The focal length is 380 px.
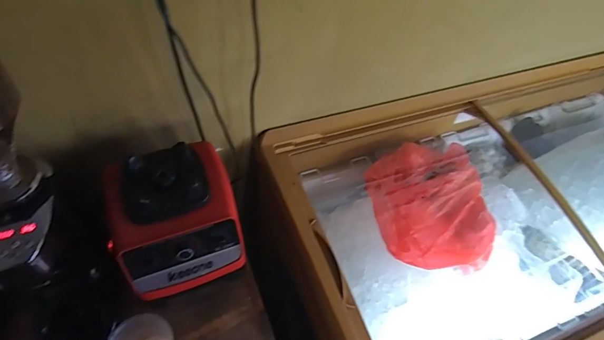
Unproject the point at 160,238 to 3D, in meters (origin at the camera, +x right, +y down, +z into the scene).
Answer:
(-0.204, 0.099, 0.553)

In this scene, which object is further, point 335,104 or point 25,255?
point 335,104

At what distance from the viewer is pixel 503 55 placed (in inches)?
39.28

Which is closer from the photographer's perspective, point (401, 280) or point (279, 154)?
point (401, 280)

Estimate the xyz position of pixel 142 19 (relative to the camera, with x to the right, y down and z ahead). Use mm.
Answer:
(-235, -221, 564)

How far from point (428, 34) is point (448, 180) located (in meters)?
0.333

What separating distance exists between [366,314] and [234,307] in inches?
10.04

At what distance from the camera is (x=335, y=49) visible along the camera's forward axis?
767mm

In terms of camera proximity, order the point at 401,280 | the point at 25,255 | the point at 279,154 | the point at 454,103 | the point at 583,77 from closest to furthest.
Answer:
the point at 25,255, the point at 401,280, the point at 279,154, the point at 454,103, the point at 583,77

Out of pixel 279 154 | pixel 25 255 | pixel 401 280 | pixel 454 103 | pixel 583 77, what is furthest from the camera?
pixel 583 77

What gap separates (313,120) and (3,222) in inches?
23.13

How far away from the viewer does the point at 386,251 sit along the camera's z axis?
77.8 cm

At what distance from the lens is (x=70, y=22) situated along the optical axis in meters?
0.495

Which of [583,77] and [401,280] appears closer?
[401,280]

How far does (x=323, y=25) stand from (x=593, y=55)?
900mm

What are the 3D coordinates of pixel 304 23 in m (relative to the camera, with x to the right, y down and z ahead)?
(0.005, -0.264, 0.691)

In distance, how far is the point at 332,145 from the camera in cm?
91.6

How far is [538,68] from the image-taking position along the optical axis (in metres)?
1.067

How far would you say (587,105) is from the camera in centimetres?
119.1

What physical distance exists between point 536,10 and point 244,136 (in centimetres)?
78.2

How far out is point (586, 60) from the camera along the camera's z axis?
1117 mm

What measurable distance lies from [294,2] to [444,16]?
0.385 m

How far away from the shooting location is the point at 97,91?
0.620 m
